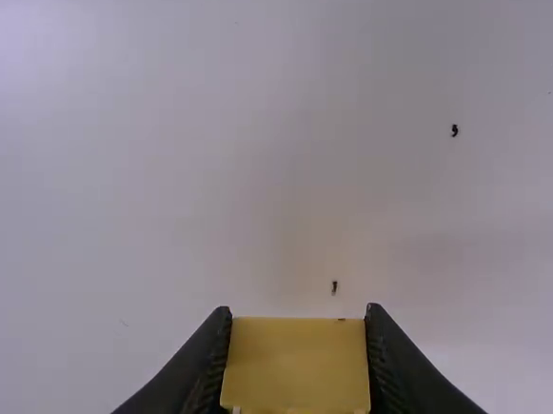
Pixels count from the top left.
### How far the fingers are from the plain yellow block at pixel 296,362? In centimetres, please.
1.5

